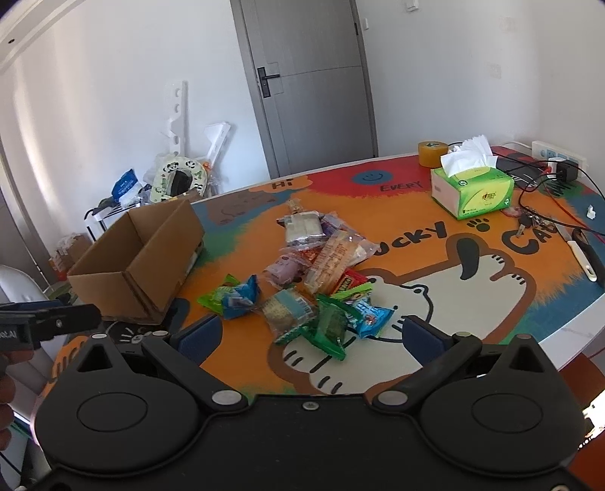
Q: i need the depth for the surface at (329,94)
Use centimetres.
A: Around 183.2 cm.
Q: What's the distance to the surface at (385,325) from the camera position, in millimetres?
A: Around 286 mm.
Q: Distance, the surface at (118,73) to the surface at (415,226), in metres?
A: Around 2.247 m.
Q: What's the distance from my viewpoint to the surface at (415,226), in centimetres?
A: Around 42.9 cm.
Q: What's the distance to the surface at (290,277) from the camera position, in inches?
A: Around 14.2 in.
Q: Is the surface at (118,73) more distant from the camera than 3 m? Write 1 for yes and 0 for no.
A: 0
